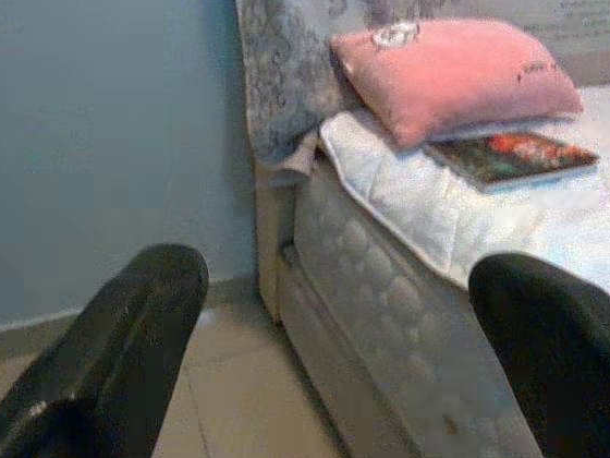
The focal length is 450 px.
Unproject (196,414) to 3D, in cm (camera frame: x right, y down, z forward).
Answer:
(-23.4, 40.2, 95.5)

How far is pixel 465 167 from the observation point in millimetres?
613

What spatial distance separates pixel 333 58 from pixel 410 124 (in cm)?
23.5

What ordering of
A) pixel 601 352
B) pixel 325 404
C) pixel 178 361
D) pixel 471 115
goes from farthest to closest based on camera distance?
pixel 325 404, pixel 471 115, pixel 178 361, pixel 601 352

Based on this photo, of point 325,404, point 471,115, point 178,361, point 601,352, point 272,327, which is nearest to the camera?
point 601,352

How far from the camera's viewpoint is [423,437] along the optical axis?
585 millimetres

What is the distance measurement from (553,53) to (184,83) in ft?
2.640

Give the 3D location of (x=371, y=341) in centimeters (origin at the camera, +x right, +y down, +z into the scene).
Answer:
(10.3, 17.3, 67.8)

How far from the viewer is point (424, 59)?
27.55 inches

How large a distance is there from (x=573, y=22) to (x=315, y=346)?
896 millimetres

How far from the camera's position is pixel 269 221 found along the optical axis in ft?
3.329

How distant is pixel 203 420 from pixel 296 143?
24.14 inches

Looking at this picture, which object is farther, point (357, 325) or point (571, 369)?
point (357, 325)

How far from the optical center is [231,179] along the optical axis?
41.61 inches

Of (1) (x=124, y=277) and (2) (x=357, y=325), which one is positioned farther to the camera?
(2) (x=357, y=325)

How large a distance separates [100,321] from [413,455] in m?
0.658

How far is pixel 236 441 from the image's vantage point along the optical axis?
2.964 ft

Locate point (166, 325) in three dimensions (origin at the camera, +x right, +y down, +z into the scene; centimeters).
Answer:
(-2.4, 1.7, 7.8)

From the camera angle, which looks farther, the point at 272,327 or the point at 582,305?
the point at 272,327

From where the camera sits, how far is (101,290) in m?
0.076

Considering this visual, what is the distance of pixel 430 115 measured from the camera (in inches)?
26.26

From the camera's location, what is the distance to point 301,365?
1.061 meters

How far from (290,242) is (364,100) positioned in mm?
381
